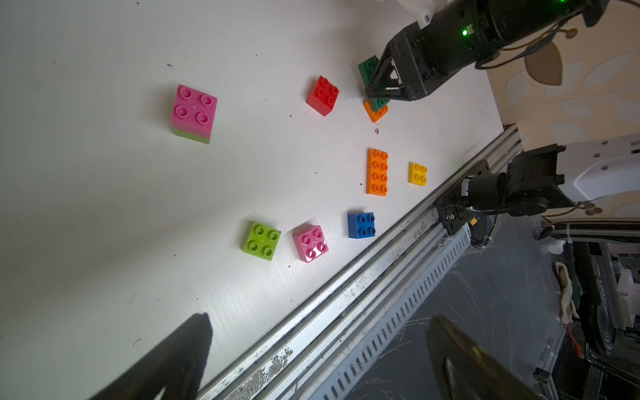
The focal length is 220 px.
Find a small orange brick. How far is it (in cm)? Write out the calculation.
Location: (376, 157)
Opposite edges: (376, 195), (378, 150)
Size in the image = sqrt((378 - 376)^2 + (195 - 150)^2) = 45 px
Real size ≈ 6.3 cm
Depth = focal length * real size / size in the image = 220 * 6.3 / 45 = 30.8 cm
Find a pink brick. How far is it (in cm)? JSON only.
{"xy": [194, 104], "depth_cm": 19.5}
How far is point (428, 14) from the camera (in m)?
0.226
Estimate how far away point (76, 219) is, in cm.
18.2
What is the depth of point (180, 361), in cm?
7.5
